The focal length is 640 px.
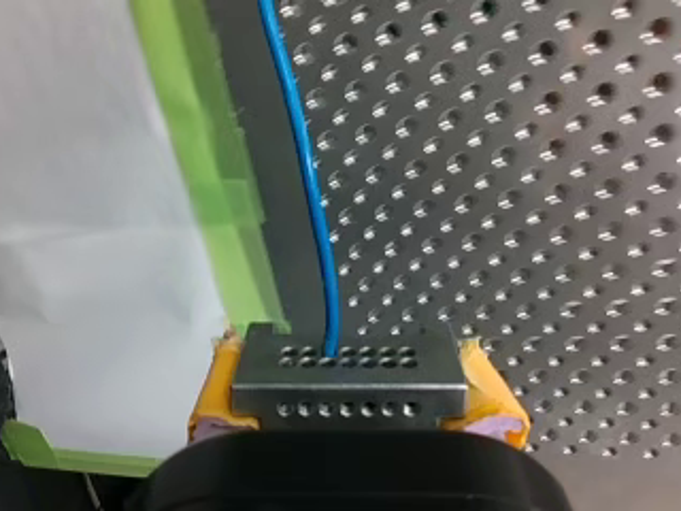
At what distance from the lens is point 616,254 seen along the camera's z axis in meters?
0.29

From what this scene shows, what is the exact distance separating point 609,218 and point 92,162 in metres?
0.28

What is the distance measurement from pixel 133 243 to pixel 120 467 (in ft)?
0.76

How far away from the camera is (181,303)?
1.313ft

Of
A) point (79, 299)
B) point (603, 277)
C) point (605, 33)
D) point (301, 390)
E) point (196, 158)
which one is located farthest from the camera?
point (79, 299)

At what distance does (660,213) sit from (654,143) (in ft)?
0.10

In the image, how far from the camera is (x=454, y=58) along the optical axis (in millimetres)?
269

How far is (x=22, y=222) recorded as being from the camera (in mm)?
434

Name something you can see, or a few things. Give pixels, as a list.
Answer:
- perforated metal block (347, 382)
- blue cable (307, 169)

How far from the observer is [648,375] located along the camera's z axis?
1.021ft

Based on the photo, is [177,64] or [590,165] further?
[177,64]

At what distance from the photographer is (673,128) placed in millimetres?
254

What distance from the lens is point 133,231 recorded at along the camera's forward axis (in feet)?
1.27

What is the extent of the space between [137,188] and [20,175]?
0.315 feet

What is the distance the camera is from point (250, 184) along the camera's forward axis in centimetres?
33.6

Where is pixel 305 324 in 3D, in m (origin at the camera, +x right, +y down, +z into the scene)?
(-0.020, 0.040, 0.372)

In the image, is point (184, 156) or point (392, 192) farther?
point (184, 156)

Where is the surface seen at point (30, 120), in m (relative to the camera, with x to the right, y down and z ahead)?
(-0.180, -0.078, 0.376)
